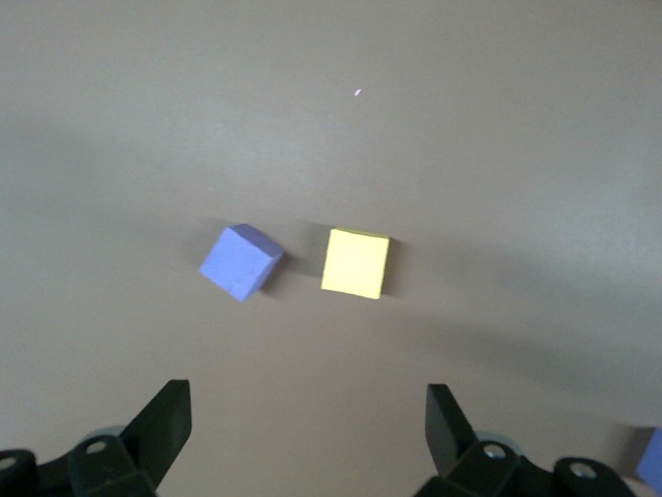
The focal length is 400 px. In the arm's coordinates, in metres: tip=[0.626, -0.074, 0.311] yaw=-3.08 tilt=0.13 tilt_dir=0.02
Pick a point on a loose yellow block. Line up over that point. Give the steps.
Loose yellow block: at (356, 263)
Where the gripper would land: (355, 291)
Error right in the picture: about 0.001 m
Error up in the picture: about 0.029 m
Picture right, in the arm's axes = (cos(yaw), sin(yaw)) = (cos(-3.08), sin(-3.08)) = (-0.998, -0.062)
Picture up, in the arm's axes = (-sin(yaw), cos(yaw)) = (0.062, -0.998)
Move = error right * picture right + error up * picture up = 0.001 * (-0.998, -0.062) + 0.029 * (0.062, -0.998) = (0.001, -0.029) m
New position = tip + move = (0.626, -0.074) + (0.001, -0.029) = (0.627, -0.103) m
Distance to move = sqrt(0.001^2 + (-0.029)^2) = 0.029 m
Lined up before the move (within 0.02 m)? 0.029 >= 0.02, so no
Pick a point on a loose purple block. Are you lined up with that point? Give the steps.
Loose purple block: at (239, 261)
Where the gripper would land: (355, 291)
Error right in the picture: about -0.124 m
Error up in the picture: about 0.032 m
Picture right, in the arm's axes = (cos(yaw), sin(yaw)) = (cos(-3.08), sin(-3.08)) = (-0.998, -0.062)
Picture up, in the arm's axes = (-sin(yaw), cos(yaw)) = (0.062, -0.998)
Move = error right * picture right + error up * picture up = -0.124 * (-0.998, -0.062) + 0.032 * (0.062, -0.998) = (0.126, -0.024) m
New position = tip + move = (0.626, -0.074) + (0.126, -0.024) = (0.752, -0.098) m
Distance to move = sqrt(0.126^2 + (-0.024)^2) = 0.128 m
Lined up (within 0.02 m)? 0.128 >= 0.02, so no
